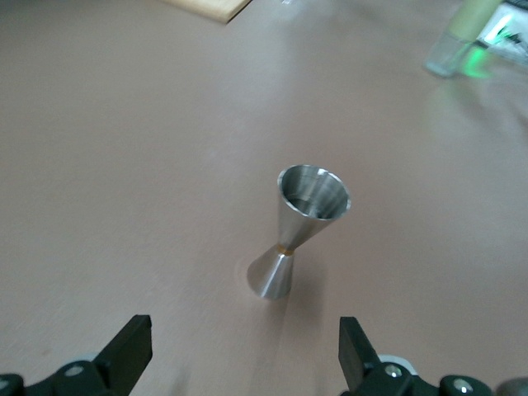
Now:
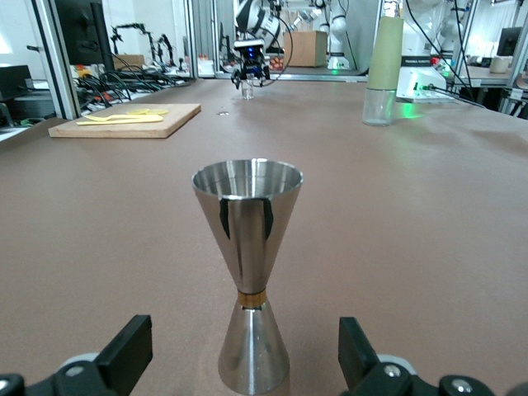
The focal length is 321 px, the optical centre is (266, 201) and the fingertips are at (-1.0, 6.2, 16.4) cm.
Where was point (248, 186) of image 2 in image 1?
[314, 186]
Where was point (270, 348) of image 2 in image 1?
[283, 276]
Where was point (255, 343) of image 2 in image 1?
[276, 273]
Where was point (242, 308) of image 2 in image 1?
[276, 252]
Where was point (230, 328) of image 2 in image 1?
[263, 257]
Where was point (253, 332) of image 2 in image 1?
[278, 268]
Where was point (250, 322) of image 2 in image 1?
[278, 261]
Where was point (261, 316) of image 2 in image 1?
[286, 261]
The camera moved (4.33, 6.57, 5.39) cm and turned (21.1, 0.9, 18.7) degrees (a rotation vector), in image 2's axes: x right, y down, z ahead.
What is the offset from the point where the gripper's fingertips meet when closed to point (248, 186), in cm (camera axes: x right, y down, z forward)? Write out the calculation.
In image 1: (314, 186)
Lens distortion: small
Without the rotation = (314, 186) rotated by (-21.1, -0.9, -18.7) degrees = (323, 291)
Disparity in y = 291 - 186 = 105 px
Pixels from centre = 291 - 201 = 90 px
Depth = (focal length * move down - pixels from centre * move ahead) / disparity = (321 * 6.57 - 90 * 5.39) / 105 = (2108.97 - 485.1) / 105 = 1623.87 / 105 = 15.5 cm
Right of the camera = (x - centre x) * depth / focal length = (248 - 266) * 15.5 / 321 = -0.9 cm
Down from the camera = (y - centre y) * depth / focal length = (186 - 201) * 15.5 / 321 = -0.7 cm
From the fingertips = (right, down, depth) - fingertips = (-0.9, -0.7, 15.5) - (-1.0, 6.2, 16.4) = (0.1, -6.9, -0.9) cm
Between the fingers? no
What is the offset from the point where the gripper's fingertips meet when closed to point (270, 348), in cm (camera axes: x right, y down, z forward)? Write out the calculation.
In image 1: (283, 276)
Lens distortion: small
Without the rotation = (283, 276) rotated by (-21.1, -0.9, -18.7) degrees = (329, 406)
Disparity in x = 329 - 270 = 59 px
Pixels from centre = 329 - 266 = 63 px
Depth = (focal length * move right - pixels from centre * move ahead) / disparity = (321 * 4.33 - 63 * 5.39) / 59 = (1389.93 - 339.57) / 59 = 1050.36 / 59 = 17.8 cm
Right of the camera = (x - centre x) * depth / focal length = (270 - 266) * 17.8 / 321 = 0.2 cm
Down from the camera = (y - centre y) * depth / focal length = (348 - 201) * 17.8 / 321 = 8.2 cm
From the fingertips = (right, down, depth) - fingertips = (0.2, 8.2, 17.8) - (-1.0, 6.2, 16.4) = (1.2, 2.0, 1.4) cm
Between the fingers? no
